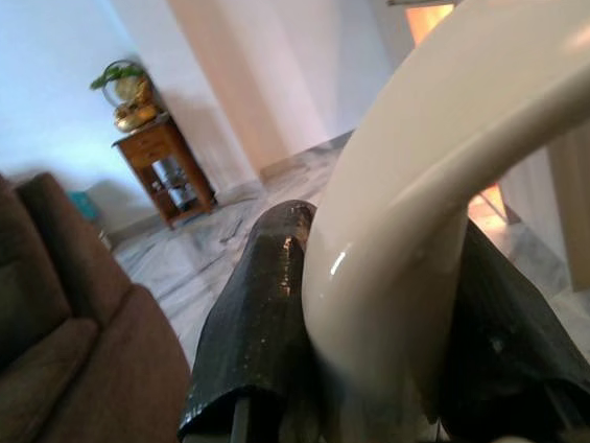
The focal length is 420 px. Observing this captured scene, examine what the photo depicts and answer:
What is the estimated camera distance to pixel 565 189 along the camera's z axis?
0.92m

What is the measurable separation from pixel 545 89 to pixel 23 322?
104.8 cm

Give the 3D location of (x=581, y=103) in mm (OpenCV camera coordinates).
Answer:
(44, -18, 63)

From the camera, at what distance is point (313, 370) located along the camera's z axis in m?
0.07

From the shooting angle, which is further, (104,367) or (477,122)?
(104,367)

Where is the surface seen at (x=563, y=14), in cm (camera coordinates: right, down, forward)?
(4.2, -3.2, 6.4)

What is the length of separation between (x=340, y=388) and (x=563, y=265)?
1.21 m

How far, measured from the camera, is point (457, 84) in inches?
3.00

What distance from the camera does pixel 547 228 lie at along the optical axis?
1.07 metres

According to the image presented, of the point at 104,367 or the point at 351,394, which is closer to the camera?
the point at 351,394

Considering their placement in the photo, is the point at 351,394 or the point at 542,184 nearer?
the point at 351,394

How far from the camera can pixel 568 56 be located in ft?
0.20

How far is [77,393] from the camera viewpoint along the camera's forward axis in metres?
0.88

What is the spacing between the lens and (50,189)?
101.7cm

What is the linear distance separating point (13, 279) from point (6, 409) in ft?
0.80

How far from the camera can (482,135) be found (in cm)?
7.0

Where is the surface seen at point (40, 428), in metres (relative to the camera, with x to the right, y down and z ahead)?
(-0.479, 0.390, 0.829)

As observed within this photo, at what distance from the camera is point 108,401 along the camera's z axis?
3.054 ft

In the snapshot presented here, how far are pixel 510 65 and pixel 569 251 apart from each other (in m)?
1.13

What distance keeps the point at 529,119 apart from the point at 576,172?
102.0cm
